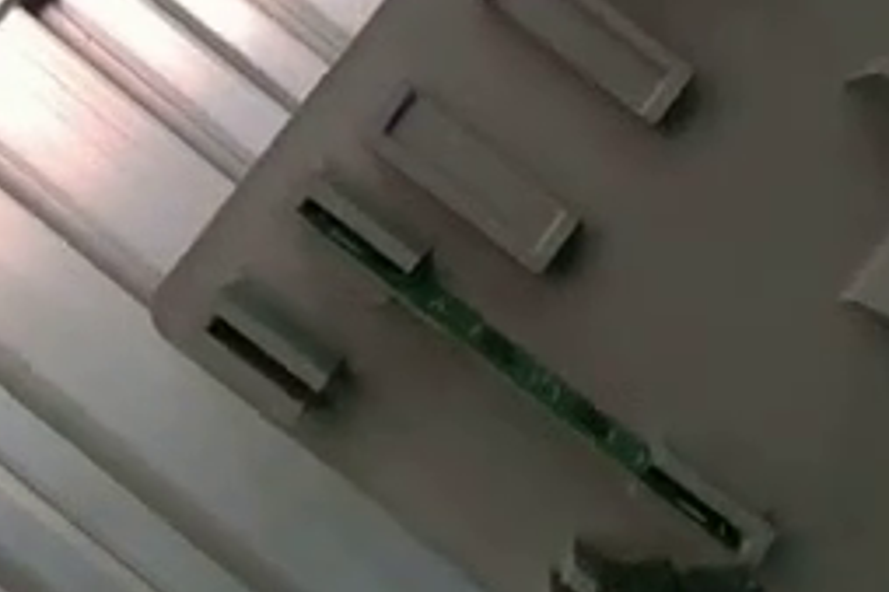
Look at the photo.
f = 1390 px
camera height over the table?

Roughly 36.8 cm

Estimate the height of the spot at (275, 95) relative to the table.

Roughly 0.0 cm

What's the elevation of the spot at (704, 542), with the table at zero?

Roughly 2.4 cm

